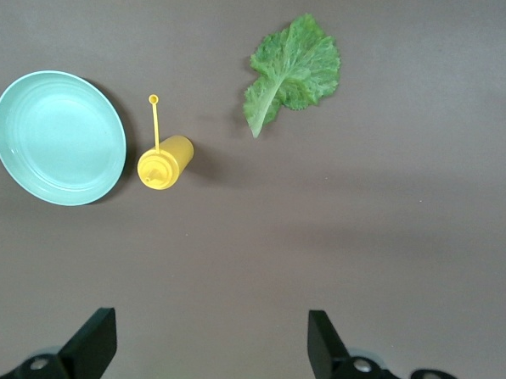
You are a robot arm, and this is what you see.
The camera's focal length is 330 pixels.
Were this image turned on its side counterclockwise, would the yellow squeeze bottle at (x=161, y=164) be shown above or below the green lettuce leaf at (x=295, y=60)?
below

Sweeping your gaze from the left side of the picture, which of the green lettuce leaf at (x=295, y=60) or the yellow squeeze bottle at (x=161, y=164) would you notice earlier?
the yellow squeeze bottle

